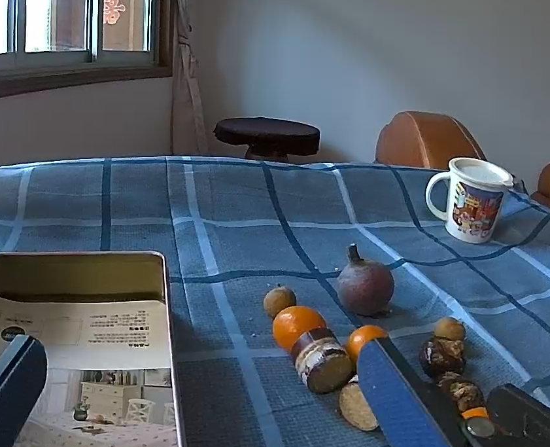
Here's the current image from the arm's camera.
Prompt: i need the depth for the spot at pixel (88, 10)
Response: Estimated at 157.7 centimetres.

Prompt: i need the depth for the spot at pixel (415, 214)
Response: Estimated at 55.8 centimetres.

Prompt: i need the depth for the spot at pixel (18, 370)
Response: Estimated at 8.3 centimetres.

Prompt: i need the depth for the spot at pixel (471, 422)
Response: Estimated at 7.6 centimetres.

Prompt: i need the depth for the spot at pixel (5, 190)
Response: Estimated at 39.9 centimetres.

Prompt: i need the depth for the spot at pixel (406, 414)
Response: Estimated at 8.8 centimetres.

